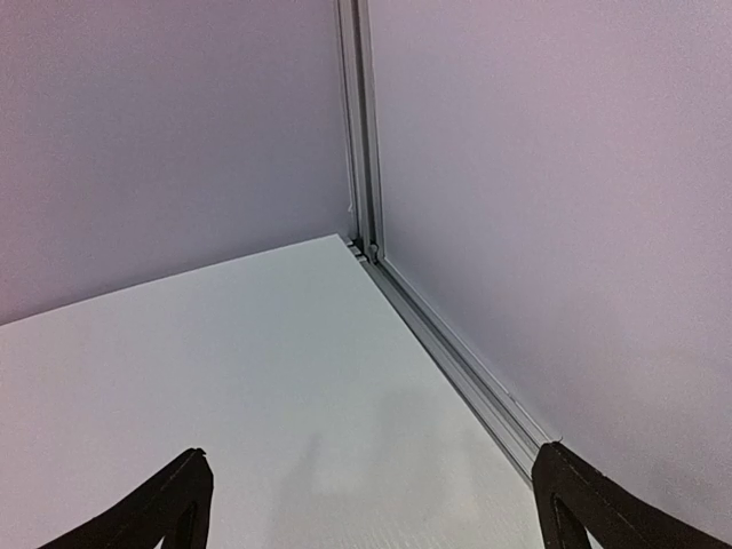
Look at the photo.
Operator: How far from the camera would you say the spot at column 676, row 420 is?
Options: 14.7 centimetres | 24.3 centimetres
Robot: 14.7 centimetres
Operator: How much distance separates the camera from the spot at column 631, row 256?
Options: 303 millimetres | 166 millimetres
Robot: 166 millimetres
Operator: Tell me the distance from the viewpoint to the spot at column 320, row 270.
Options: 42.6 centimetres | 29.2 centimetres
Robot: 42.6 centimetres
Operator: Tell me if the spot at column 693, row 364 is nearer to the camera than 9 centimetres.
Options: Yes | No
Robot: No
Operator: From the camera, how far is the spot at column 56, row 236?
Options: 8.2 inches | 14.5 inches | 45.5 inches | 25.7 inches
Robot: 14.5 inches
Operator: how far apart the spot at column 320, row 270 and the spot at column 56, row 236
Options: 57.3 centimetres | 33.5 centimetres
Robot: 33.5 centimetres
